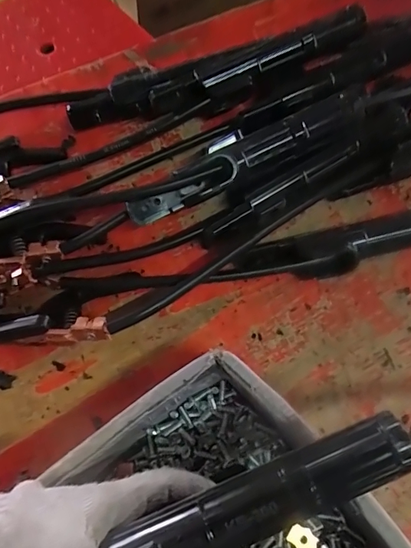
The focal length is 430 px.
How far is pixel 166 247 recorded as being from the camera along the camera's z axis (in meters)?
0.330

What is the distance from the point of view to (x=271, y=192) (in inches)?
13.24

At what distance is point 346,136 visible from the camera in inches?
13.20

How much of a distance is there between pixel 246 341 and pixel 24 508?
177 millimetres

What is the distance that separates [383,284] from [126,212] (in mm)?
205

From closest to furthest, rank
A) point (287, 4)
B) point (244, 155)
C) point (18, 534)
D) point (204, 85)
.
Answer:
point (18, 534) < point (244, 155) < point (204, 85) < point (287, 4)

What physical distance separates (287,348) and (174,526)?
152 mm

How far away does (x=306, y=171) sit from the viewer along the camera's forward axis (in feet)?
1.115

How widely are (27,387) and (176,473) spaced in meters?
0.141

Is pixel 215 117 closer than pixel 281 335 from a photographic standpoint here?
No

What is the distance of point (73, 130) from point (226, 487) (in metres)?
0.313

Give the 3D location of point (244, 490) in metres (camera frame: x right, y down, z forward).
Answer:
(0.019, 0.104, 0.207)

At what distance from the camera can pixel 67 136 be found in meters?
0.381

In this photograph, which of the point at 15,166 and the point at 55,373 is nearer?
the point at 55,373

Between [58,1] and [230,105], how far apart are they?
0.583 meters

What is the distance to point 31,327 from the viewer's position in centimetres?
28.0

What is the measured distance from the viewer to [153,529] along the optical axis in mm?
205

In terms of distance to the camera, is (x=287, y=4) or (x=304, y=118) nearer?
(x=304, y=118)

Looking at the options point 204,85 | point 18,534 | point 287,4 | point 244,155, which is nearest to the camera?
point 18,534

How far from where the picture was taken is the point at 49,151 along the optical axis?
36.8 centimetres

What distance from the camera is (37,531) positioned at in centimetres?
19.3

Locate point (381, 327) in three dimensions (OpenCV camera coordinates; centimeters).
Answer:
(13.2, 4.0, 32.2)

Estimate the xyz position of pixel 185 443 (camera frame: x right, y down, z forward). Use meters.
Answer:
(-0.013, 0.112, 0.284)
